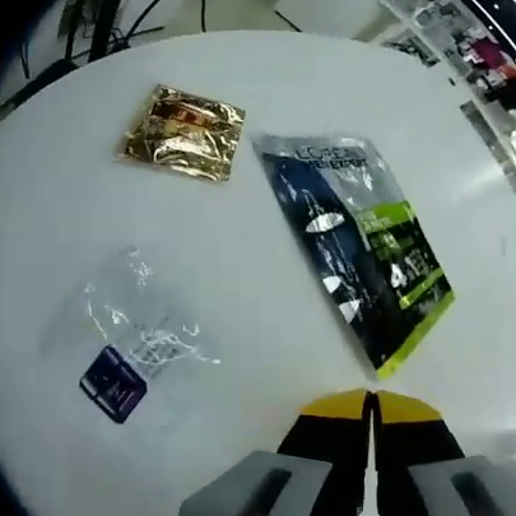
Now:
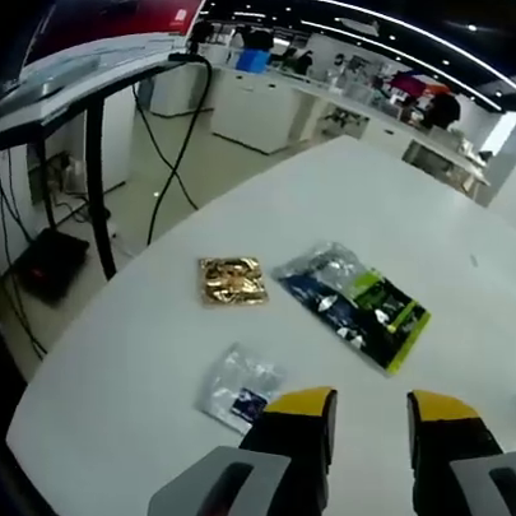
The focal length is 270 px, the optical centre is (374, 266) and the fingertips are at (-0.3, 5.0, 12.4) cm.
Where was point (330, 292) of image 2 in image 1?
[336, 207]
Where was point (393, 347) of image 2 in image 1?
[397, 333]
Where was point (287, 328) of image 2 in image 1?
[244, 242]
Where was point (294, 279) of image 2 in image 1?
[289, 164]
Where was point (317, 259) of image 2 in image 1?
[337, 151]
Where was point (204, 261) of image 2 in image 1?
[163, 91]
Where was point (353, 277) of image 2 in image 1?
[377, 200]
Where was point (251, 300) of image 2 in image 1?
[200, 171]
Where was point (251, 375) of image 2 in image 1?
[139, 322]
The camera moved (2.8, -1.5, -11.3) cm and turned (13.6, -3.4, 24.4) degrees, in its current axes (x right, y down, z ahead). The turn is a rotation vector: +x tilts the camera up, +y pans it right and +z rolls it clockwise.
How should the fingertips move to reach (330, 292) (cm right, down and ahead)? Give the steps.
In image 1: (336, 207)
Lens distortion: small
Corrected for the turn = (336, 207) rotated by (-13.6, 3.4, -24.4) degrees = (345, 287)
Disparity in x = 345 − 330 = 15 px
Pixels from centre = 345 − 374 = -29 px
Depth = (focal length × move right − pixels from centre × move ahead) ÷ disparity = (270 × 2.8 − (-29) × (-11.3)) ÷ 15 = (756 − 327.7) ÷ 15 = 428.3 ÷ 15 = 28.6 cm
Right of the camera = (x − centre x) × depth ÷ focal length = (330 − 374) × 28.6 ÷ 270 = -4.7 cm
Down from the camera = (y − centre y) × depth ÷ focal length = (292 − 266) × 28.6 ÷ 270 = 2.8 cm
Offset = (right, down, depth) − fingertips = (-4.7, 2.8, 28.6) − (-0.3, 5.0, 12.4) = (-4.4, -2.2, 16.2) cm
Between the fingers? no
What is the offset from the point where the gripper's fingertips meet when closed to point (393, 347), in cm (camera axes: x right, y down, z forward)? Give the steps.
In image 1: (397, 333)
Lens distortion: small
Corrected for the turn = (397, 333) rotated by (-13.6, 3.4, -24.4) degrees = (458, 384)
Disparity in x = 458 − 393 = 65 px
Pixels from centre = 458 − 374 = 84 px
Depth = (focal length × move right − pixels from centre × move ahead) ÷ disparity = (270 × 2.8 − 84 × (-11.3)) ÷ 65 = (756 − (-949.2)) ÷ 65 = 1705.2 ÷ 65 = 26.2 cm
Right of the camera ≈ 1.9 cm
Down from the camera ≈ 8.1 cm
Offset = (right, down, depth) − fingertips = (1.9, 8.1, 26.2) − (-0.3, 5.0, 12.4) = (2.2, 3.1, 13.8) cm
Between the fingers? no
